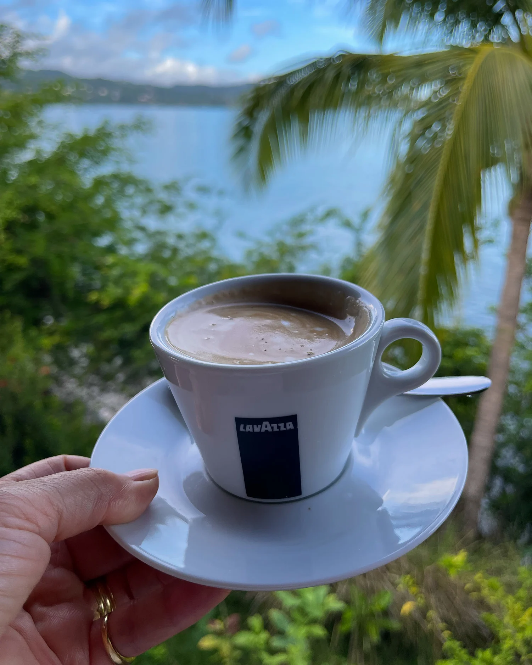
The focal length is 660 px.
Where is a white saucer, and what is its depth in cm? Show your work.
Pixel: (298, 530)
Endpoints: (110, 528), (461, 491)
Size in the image = sqrt((461 - 110)^2 + (528 - 491)^2) = 353 px
Real size: about 12.8 cm
Depth = focal length * real size / size in the image = 660 * 12.8 / 353 = 23.9 cm
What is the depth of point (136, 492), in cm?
23.7
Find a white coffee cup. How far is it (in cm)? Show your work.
Pixel: (287, 397)
Endpoints: (189, 429), (437, 341)
Size in the image = sqrt((437 - 189)^2 + (429 - 341)^2) = 263 px
Real size: about 9.5 cm
Depth = focal length * real size / size in the image = 660 * 9.5 / 263 = 23.8 cm
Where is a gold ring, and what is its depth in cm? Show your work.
Pixel: (102, 598)
Endpoints: (99, 579), (105, 616)
Size in the image = sqrt((105 - 99)^2 + (616 - 579)^2) = 37 px
Real size: about 1.6 cm
Depth = focal length * real size / size in the image = 660 * 1.6 / 37 = 28.5 cm
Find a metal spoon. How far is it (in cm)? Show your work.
Pixel: (447, 385)
Endpoints: (382, 364), (488, 386)
Size in the image = sqrt((488 - 382)^2 + (386 - 364)^2) = 108 px
Real size: about 4.5 cm
Depth = focal length * real size / size in the image = 660 * 4.5 / 108 = 27.5 cm
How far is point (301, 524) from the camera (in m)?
0.237
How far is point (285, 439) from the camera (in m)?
0.234
